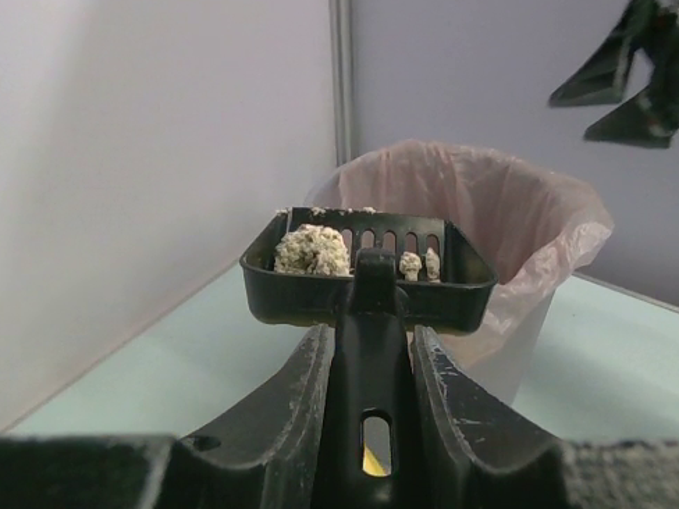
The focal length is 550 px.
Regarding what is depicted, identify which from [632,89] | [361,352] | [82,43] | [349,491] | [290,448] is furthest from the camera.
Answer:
[632,89]

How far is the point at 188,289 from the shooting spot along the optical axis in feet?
2.693

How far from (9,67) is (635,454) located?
2.046 feet

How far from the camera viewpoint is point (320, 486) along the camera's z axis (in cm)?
9.6

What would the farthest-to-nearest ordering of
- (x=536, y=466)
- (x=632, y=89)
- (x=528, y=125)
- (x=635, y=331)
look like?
1. (x=528, y=125)
2. (x=635, y=331)
3. (x=632, y=89)
4. (x=536, y=466)

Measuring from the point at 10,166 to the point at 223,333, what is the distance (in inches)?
12.55

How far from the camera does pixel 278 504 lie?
64 mm

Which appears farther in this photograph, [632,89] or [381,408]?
[632,89]

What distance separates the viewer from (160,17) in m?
0.638

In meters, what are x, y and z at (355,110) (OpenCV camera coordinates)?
(0.030, -0.257, 0.976)

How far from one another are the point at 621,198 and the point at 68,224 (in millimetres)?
733

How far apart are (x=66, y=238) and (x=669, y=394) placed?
732 millimetres

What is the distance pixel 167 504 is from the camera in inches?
1.47

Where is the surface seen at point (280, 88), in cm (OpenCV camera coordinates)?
(-8.9, -25.2, 83.8)

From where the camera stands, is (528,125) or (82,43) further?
(528,125)

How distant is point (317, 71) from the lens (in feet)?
2.939

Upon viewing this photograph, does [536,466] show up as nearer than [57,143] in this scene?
Yes

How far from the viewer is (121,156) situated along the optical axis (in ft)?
2.158

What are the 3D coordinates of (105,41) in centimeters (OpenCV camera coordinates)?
(-24.7, -22.6, 59.5)

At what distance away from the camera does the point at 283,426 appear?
0.083 meters

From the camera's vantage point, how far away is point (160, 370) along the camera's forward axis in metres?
0.702

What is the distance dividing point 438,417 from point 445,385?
13mm

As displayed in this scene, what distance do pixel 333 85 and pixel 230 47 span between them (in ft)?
0.812
